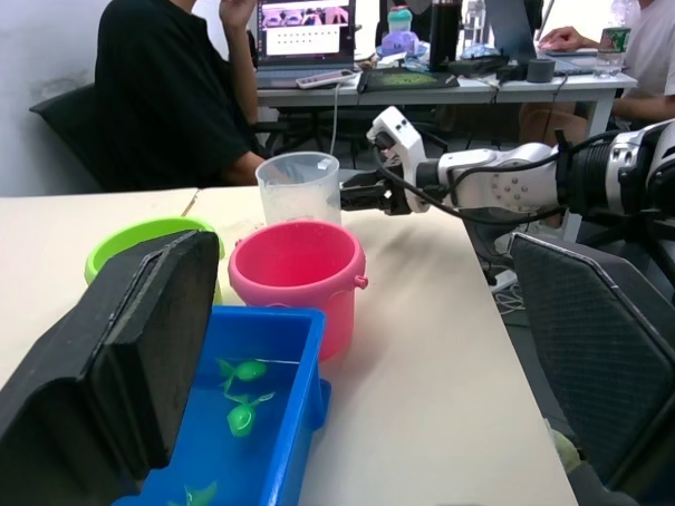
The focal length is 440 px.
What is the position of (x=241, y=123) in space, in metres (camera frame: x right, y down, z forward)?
(-0.225, -0.304, 1.012)

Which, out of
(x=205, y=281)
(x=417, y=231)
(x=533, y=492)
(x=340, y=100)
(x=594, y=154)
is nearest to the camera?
(x=205, y=281)

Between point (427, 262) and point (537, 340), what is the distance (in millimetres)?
375

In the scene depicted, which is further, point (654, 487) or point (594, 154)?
point (594, 154)

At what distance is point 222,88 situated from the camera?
938 mm

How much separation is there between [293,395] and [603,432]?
7.53 inches

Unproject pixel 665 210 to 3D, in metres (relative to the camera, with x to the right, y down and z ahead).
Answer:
(0.246, -0.032, 0.319)

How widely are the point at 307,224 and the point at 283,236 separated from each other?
24 mm

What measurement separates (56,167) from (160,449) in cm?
103.1

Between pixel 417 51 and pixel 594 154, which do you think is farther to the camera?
pixel 417 51

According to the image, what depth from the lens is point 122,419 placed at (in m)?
0.062

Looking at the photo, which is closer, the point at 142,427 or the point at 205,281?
the point at 142,427

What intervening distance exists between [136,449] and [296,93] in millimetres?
1131

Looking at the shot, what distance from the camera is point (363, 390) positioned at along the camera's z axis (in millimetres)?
337

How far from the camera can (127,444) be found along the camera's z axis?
0.210 feet

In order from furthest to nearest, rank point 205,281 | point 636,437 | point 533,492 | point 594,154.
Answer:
point 594,154
point 533,492
point 205,281
point 636,437

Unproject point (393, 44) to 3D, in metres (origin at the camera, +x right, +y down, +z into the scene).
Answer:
(0.159, -0.600, 1.236)

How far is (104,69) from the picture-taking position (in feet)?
2.819

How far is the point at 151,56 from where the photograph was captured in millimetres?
833

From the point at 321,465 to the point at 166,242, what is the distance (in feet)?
0.813

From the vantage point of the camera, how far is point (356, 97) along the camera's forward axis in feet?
3.494

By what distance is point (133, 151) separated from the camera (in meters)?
0.909

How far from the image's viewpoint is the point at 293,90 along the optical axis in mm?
1114
